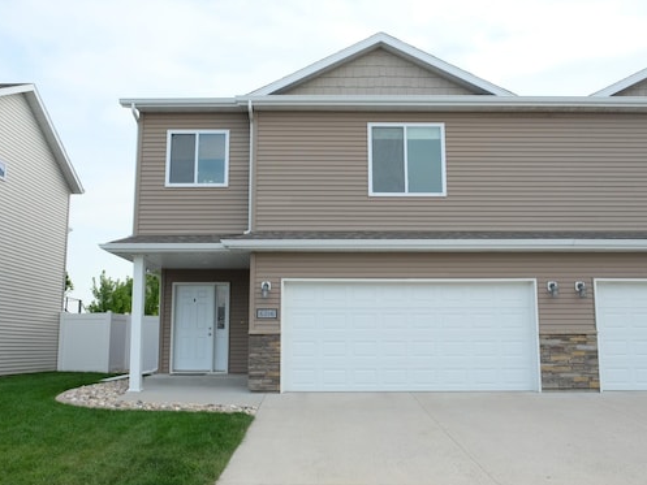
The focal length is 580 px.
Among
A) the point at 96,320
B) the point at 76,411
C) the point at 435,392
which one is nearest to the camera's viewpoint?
the point at 76,411

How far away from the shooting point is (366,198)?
35.9ft

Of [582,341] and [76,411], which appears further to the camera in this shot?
[582,341]

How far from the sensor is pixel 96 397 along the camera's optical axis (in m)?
9.48

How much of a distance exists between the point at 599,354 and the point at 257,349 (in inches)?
233

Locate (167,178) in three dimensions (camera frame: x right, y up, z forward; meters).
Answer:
(-3.18, 1.30, 11.93)

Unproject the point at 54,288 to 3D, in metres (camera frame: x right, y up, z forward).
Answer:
(-7.87, -1.33, 17.05)

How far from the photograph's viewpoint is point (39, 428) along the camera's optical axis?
6.88 meters

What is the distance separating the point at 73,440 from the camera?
20.7ft

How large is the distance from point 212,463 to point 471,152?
7869 mm

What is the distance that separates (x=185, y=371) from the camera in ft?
41.5

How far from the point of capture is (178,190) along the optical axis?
11856 mm

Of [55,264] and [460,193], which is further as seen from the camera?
[55,264]

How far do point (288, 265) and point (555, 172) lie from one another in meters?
5.40

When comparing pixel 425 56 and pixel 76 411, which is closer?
pixel 76 411

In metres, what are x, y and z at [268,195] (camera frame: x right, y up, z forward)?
(-1.02, 0.88, 10.94)

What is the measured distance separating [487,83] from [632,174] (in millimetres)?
3254

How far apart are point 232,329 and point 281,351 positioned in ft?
10.4

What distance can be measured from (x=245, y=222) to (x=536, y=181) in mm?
5696

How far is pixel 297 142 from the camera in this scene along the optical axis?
440 inches

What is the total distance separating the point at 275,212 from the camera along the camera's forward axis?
1087 cm

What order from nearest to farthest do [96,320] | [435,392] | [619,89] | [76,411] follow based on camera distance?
[76,411] → [435,392] → [619,89] → [96,320]

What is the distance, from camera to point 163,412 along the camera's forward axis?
313 inches
